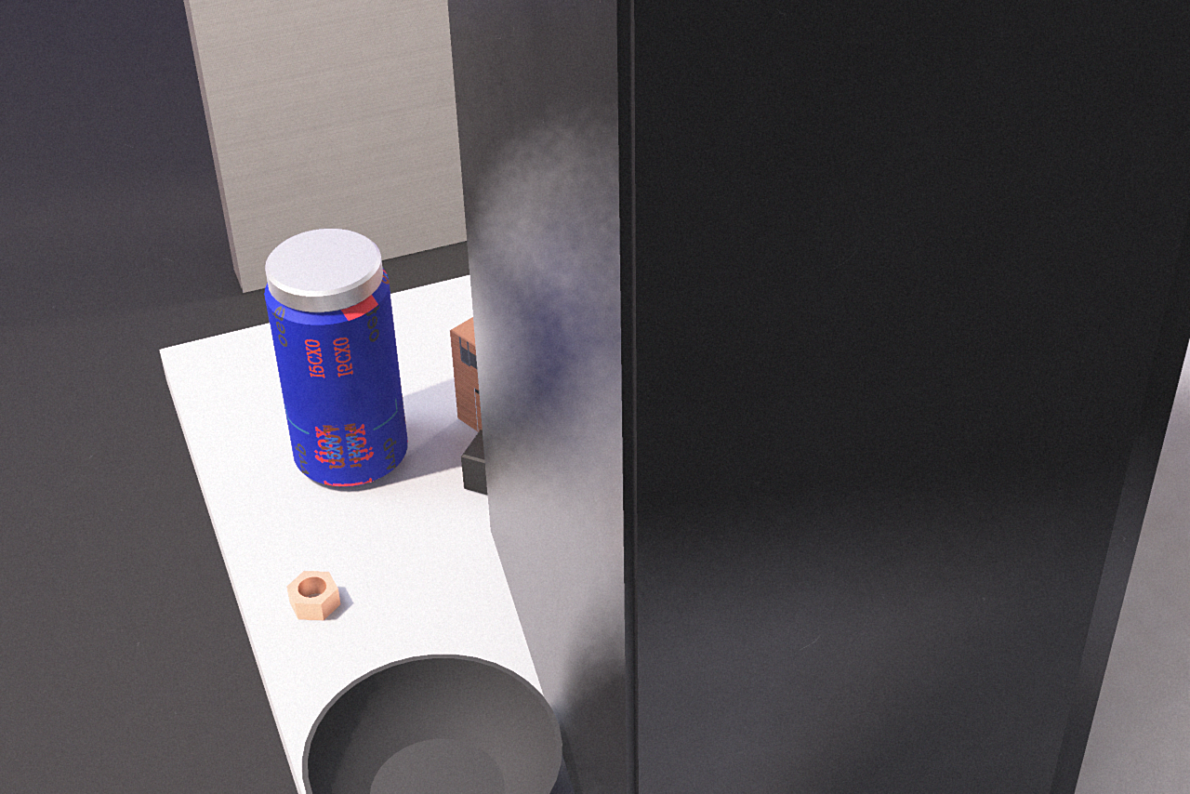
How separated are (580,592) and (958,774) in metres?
0.189

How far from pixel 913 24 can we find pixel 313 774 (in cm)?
50.7

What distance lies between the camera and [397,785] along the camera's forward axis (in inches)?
34.65

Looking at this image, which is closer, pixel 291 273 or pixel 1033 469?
pixel 1033 469

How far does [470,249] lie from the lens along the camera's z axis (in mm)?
886

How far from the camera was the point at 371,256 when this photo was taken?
989 millimetres

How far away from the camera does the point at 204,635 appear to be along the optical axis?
80.63 inches

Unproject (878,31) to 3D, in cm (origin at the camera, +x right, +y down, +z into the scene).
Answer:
(8.4, -10.9, 51.4)

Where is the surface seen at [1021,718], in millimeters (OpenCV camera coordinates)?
(187, 141, 755)

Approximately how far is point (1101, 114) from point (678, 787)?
32.9 centimetres

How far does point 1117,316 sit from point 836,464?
113 mm

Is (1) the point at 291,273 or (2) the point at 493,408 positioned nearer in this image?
(2) the point at 493,408

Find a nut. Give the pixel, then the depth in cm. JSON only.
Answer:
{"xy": [310, 587], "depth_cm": 98.6}

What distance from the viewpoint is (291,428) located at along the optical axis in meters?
1.043

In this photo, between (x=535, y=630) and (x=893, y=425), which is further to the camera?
(x=535, y=630)

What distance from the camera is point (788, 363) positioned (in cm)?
58.8

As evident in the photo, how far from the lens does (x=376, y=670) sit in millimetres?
897

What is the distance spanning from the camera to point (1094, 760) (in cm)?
88.9
